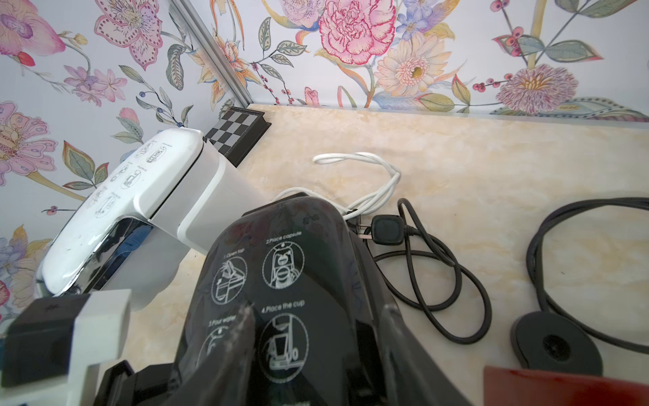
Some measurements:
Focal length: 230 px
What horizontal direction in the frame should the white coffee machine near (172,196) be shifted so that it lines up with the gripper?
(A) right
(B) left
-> (A)
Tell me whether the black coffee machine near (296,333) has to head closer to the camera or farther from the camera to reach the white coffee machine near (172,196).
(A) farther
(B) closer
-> (A)
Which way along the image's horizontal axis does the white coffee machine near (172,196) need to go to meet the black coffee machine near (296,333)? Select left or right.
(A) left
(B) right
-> (B)
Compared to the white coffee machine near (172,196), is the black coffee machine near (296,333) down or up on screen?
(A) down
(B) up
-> (A)
